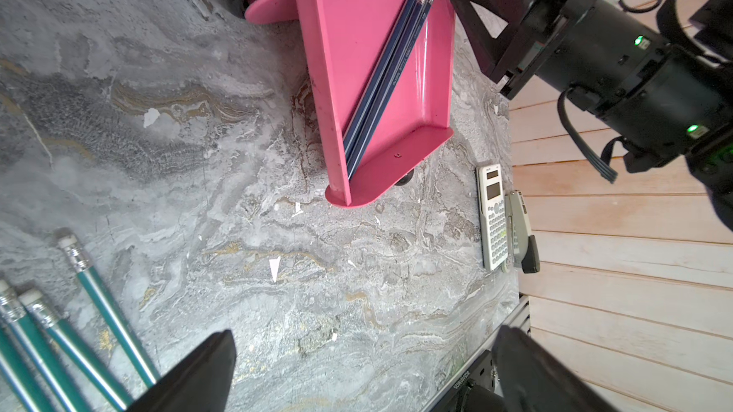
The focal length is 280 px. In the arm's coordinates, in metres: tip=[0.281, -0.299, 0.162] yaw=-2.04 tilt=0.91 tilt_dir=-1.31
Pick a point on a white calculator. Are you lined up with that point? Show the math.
White calculator: pixel (489, 173)
Going straight down, the gripper lands at: (225, 269)
Gap right in the picture ≈ 0.420 m
Gap up in the picture ≈ 0.095 m
Picture right, in the arm's axes = (cos(yaw), sin(yaw)) = (cos(-2.04), sin(-2.04)) = (-0.452, -0.892)
Picture up, in the arm's axes = (-sin(yaw), cos(yaw)) = (0.892, -0.452)
Move = gap right × picture right + gap up × picture up = 0.420 × (-0.452, -0.892) + 0.095 × (0.892, -0.452) = (-0.105, -0.418) m
Target = tip + move = (0.281, -0.299) + (-0.105, -0.418) = (0.176, -0.717) m
Length of the move = √((-0.105)² + (-0.418)²) = 0.431 m
Lined up (within 0.02 m)? 0.431 ≥ 0.02, so no
